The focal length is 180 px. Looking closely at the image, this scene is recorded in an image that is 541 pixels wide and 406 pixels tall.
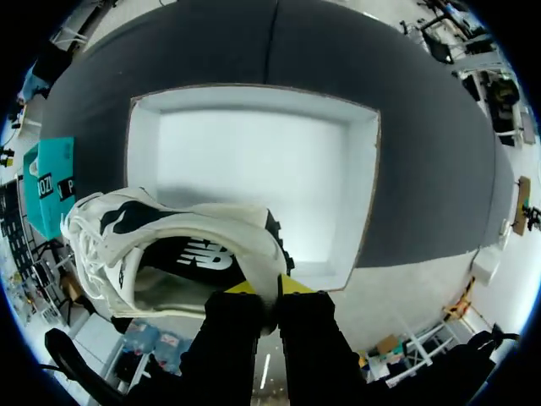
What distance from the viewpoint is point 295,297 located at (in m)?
0.085

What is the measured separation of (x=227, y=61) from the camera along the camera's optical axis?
253mm

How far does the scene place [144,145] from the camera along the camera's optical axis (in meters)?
0.242

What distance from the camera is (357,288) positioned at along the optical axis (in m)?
1.413

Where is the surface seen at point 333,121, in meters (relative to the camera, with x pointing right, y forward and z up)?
(0.117, 0.291, 0.161)

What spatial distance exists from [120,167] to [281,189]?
36.9 cm

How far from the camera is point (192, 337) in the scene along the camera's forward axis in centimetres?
147.8

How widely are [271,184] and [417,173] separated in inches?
14.07

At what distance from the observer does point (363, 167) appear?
0.257 metres

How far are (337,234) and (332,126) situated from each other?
21.2 cm

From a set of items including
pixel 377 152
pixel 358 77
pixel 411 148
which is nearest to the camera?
pixel 377 152

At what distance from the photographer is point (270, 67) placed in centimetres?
26.1

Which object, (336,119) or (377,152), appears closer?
(377,152)

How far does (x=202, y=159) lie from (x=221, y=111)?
96 mm

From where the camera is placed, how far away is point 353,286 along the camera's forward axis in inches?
55.10

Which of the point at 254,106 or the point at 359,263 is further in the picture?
the point at 359,263

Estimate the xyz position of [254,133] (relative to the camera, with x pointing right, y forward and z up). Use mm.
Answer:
(-28, 295, 131)

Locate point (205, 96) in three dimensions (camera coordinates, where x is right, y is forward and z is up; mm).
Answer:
(-98, 219, 169)

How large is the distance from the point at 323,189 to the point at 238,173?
0.158 metres

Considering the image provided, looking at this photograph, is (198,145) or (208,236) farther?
(198,145)

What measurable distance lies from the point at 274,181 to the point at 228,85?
0.182 meters

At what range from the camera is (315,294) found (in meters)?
0.086

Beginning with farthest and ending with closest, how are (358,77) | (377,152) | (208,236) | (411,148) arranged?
1. (411,148)
2. (358,77)
3. (377,152)
4. (208,236)
